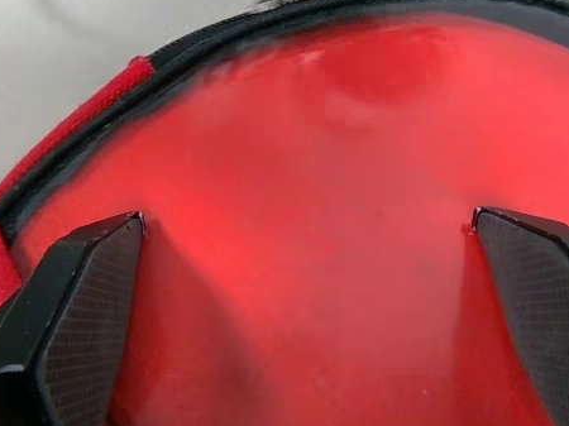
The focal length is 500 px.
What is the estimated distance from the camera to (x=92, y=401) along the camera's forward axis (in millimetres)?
73

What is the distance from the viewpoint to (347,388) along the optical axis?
93mm

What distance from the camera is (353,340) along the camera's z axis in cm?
9.6

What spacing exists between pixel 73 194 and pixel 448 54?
9.3 cm

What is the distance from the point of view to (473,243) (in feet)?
0.350

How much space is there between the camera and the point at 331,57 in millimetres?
120

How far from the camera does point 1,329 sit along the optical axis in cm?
6.0

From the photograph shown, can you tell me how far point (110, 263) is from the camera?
0.082 meters

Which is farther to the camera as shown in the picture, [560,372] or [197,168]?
[197,168]

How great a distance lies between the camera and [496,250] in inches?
3.86

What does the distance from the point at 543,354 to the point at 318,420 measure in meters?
0.039

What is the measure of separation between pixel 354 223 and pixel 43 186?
6.4 cm

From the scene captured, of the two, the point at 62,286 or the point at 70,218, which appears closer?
the point at 62,286

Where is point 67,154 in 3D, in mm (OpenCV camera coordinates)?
(-44, -12, 99)

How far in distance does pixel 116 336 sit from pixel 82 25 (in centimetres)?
10.3

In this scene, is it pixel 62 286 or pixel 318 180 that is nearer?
pixel 62 286

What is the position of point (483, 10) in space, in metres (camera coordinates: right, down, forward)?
(0.052, -0.052, 0.128)

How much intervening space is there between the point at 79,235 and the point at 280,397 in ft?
0.149

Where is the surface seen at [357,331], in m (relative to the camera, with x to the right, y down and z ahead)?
(0.014, 0.022, 0.097)

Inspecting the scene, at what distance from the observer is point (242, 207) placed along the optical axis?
0.346 ft
